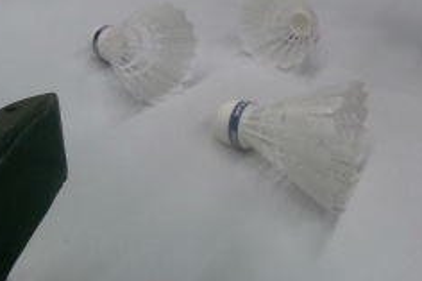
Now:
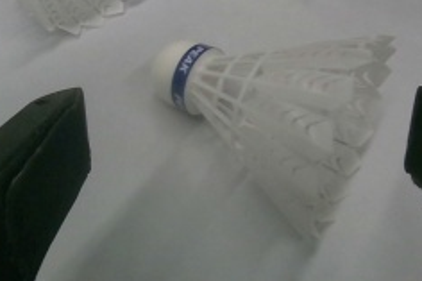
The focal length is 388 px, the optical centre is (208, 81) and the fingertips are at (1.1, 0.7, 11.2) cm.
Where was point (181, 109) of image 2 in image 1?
[235, 144]
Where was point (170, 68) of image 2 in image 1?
[226, 115]
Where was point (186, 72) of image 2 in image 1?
[239, 115]
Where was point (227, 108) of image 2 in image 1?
[269, 131]
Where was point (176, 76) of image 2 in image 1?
[231, 118]
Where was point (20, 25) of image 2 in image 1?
[113, 100]
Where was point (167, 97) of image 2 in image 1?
[224, 136]
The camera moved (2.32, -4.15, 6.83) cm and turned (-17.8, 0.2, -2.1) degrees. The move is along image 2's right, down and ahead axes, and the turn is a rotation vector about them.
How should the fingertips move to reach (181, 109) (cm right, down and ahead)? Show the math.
Match in image 1: (235, 144)
Lens distortion: small
With the camera's turn undone = (235, 144) rotated by (17.8, -0.2, 2.1) degrees = (233, 23)
Shift in y = 23 - 109 = -86 px
Pixels from centre = 23 - 81 = -58 px
Depth = (focal length * move down - pixels from centre * move ahead) / shift = (388 * (-4.15) - (-58) * 6.83) / (-86) = (-1610.2 - (-396.14)) / (-86) = -1214.06 / (-86) = 14.1 cm
Right of the camera = (x - centre x) * depth / focal length = (181 - 208) * 14.1 / 388 = -1.0 cm
Down from the camera = (y - centre y) * depth / focal length = (109 - 81) * 14.1 / 388 = 1.0 cm
From the fingertips = (right, down, depth) - fingertips = (-1.0, 1.0, 14.1) - (1.1, 0.7, 11.2) = (-2.1, 0.3, 2.9) cm
Between the fingers? no
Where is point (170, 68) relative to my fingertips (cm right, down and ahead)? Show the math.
Match in image 1: (226, 115)
Lens distortion: small
With the camera's turn undone = (226, 115) rotated by (17.8, -0.2, 2.1) degrees = (226, -6)
Shift in y = -6 - 68 = -74 px
Pixels from centre = -6 - 81 = -87 px
Depth = (focal length * move down - pixels from centre * move ahead) / shift = (388 * (-4.15) - (-87) * 6.83) / (-74) = (-1610.2 - (-594.21)) / (-74) = -1015.99 / (-74) = 13.7 cm
Right of the camera = (x - centre x) * depth / focal length = (170 - 208) * 13.7 / 388 = -1.3 cm
Down from the camera = (y - centre y) * depth / focal length = (68 - 81) * 13.7 / 388 = -0.5 cm
From the fingertips = (right, down, depth) - fingertips = (-1.3, -0.5, 13.7) - (1.1, 0.7, 11.2) = (-2.4, -1.2, 2.5) cm
Between the fingers? no
